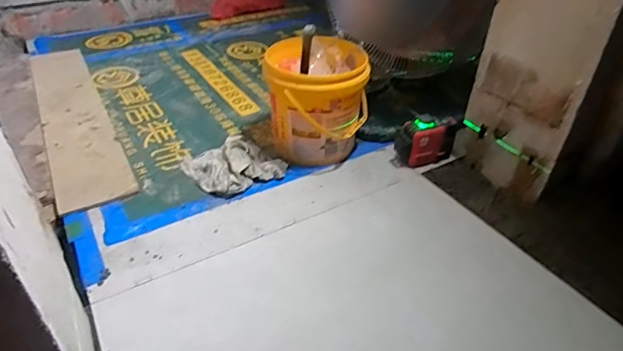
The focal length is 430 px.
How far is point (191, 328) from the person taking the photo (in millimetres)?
767

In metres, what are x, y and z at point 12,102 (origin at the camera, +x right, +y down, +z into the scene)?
(-0.853, -0.208, 1.241)

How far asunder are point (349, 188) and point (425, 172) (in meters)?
0.207

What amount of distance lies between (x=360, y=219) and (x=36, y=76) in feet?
3.873

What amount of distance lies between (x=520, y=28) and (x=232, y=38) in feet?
4.070

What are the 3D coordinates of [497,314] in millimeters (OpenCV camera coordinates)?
(325, 243, 759)

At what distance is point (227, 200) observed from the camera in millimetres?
964

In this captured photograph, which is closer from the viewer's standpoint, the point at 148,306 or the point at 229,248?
the point at 148,306

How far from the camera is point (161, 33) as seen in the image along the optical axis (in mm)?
1778

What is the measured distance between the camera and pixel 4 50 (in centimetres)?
163.1

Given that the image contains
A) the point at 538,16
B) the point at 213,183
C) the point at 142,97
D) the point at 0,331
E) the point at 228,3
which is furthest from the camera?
the point at 228,3

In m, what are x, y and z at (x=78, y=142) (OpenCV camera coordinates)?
(-0.603, -0.086, 1.125)

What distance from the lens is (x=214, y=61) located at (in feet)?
5.191

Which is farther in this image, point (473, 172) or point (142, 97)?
point (142, 97)

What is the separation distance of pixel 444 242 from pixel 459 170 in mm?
267

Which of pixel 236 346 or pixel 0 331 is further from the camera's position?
pixel 236 346

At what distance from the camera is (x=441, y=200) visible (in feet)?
3.103

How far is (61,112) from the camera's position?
4.049 feet

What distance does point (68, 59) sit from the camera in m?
1.531

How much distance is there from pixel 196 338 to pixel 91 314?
178 mm

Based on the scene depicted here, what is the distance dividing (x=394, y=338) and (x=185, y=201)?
1.712 ft

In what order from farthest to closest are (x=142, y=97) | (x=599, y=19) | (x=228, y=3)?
1. (x=228, y=3)
2. (x=142, y=97)
3. (x=599, y=19)

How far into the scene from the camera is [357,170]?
1.062 meters
